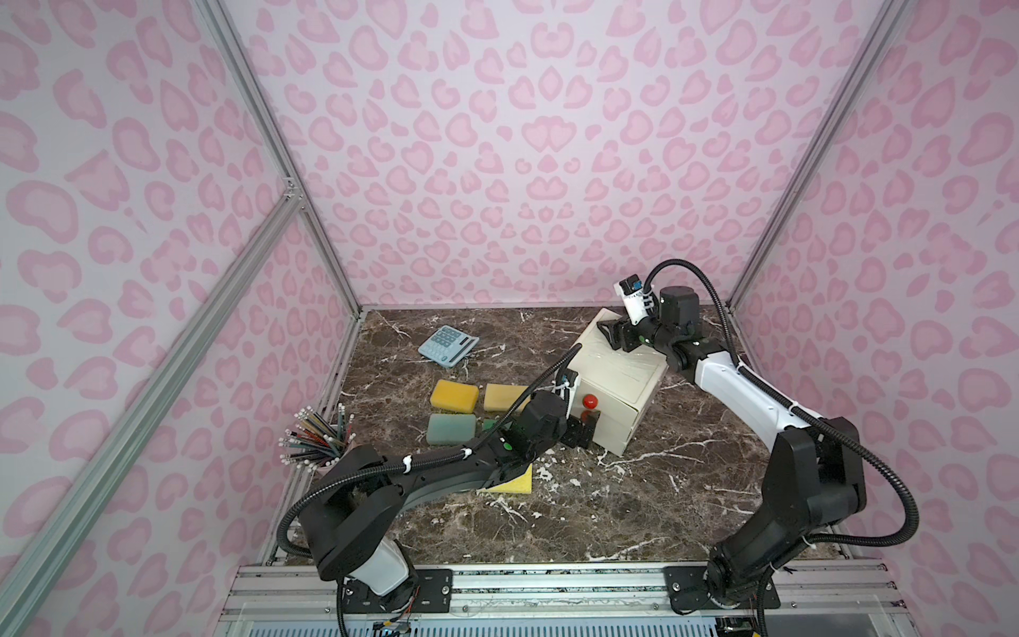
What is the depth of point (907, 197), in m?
0.718
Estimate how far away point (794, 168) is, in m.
0.943
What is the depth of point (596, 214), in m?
1.040
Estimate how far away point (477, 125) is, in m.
0.882
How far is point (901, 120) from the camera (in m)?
0.723
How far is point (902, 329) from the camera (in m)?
0.732
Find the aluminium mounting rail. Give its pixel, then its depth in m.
(863, 588), 0.758 m
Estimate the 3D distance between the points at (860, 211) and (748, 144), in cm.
27.0
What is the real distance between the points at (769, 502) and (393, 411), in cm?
81.8
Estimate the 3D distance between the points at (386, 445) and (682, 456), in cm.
69.8
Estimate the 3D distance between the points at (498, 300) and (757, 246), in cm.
75.9
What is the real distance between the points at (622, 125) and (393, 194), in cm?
56.7
